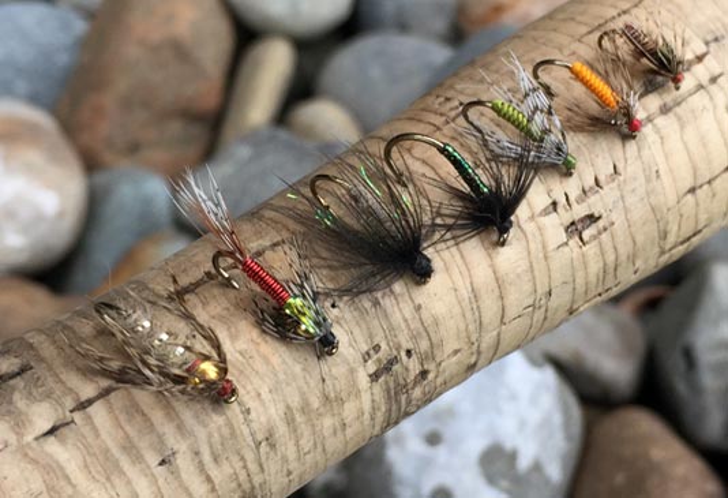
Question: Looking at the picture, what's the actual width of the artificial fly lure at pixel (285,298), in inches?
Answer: 0.3 in

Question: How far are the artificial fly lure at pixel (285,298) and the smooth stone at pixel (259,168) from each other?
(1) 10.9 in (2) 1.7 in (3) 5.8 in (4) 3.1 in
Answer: 3

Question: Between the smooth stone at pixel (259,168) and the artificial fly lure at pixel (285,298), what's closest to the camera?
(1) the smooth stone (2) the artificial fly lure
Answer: 2

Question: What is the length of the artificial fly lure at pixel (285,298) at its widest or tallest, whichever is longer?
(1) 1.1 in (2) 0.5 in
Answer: 1

